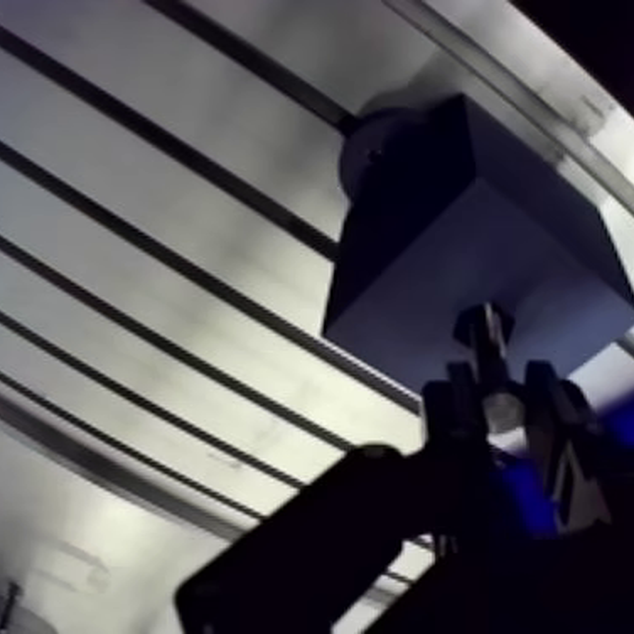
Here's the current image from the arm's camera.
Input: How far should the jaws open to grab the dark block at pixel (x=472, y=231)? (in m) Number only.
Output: 0.102
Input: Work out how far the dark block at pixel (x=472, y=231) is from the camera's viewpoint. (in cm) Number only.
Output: 17.9
